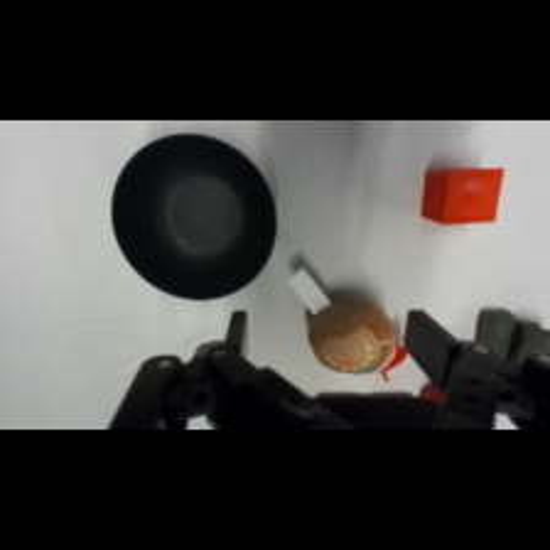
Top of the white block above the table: 4 cm
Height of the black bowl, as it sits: 6 cm
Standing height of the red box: 5 cm
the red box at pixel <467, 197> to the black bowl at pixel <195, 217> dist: 31 cm
